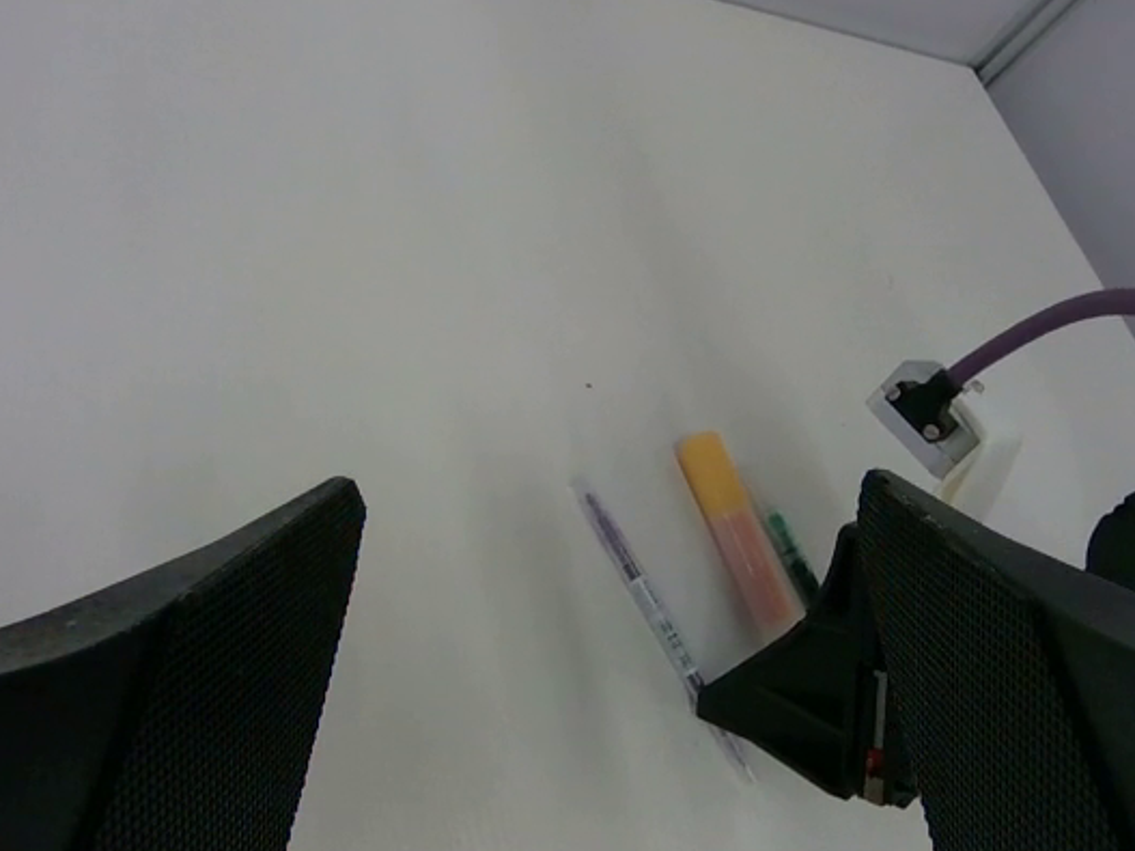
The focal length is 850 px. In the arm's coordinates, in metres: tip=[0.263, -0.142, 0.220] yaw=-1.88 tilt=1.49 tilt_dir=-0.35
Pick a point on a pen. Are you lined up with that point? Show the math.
Pen: pixel (608, 533)
Where the gripper would land if it went straight down: (358, 732)
Gap right in the image ~ 0.100 m
Gap up in the image ~ 0.097 m
Image right, in the arm's axes = (cos(yaw), sin(yaw)) = (cos(-1.88), sin(-1.88)) = (-0.304, -0.953)
Image up, in the arm's axes = (-sin(yaw), cos(yaw)) = (0.953, -0.304)
Move = gap right * image right + gap up * image up = 0.100 * (-0.304, -0.953) + 0.097 * (0.953, -0.304) = (0.062, -0.125) m
New position = tip + move = (0.263, -0.142) + (0.062, -0.125) = (0.325, -0.267) m
Distance to move = sqrt(0.062**2 + (-0.125)**2) = 0.140 m
Lined up (within 0.02 m)? 0.140 >= 0.02, so no
